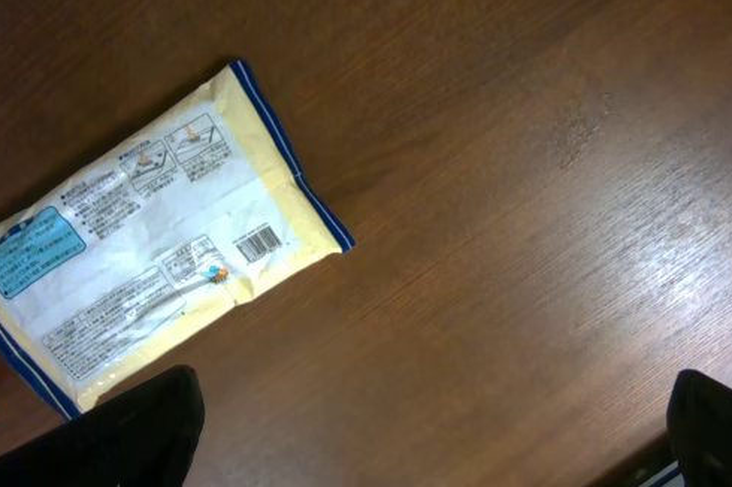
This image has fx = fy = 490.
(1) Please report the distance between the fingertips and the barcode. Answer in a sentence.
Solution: Distance is 9.5in.
